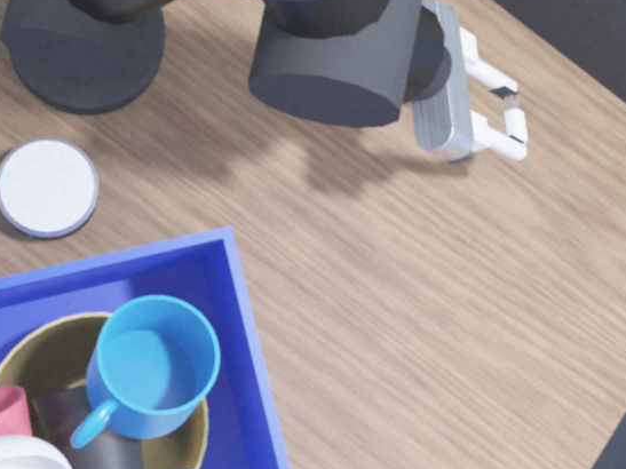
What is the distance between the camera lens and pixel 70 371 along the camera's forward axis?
0.867 metres

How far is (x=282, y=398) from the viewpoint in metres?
0.909

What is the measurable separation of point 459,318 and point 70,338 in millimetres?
348

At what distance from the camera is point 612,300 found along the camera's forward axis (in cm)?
98.4

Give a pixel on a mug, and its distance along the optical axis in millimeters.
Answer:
(149, 368), 803 millimeters

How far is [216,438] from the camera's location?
0.890 meters

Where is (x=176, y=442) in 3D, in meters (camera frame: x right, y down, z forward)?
(-0.113, 0.173, 0.863)

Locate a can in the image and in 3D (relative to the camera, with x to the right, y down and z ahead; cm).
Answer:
(47, 189), at (-22.1, -3.8, 85.6)

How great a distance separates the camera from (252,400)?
2.579 ft

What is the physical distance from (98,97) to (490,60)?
1.223ft

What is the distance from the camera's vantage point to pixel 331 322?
3.040ft

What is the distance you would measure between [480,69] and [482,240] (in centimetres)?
18.4

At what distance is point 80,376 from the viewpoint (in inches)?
34.20

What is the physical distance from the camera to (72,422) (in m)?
0.788

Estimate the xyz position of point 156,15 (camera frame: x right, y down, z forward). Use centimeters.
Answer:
(-13.6, -19.1, 89.4)
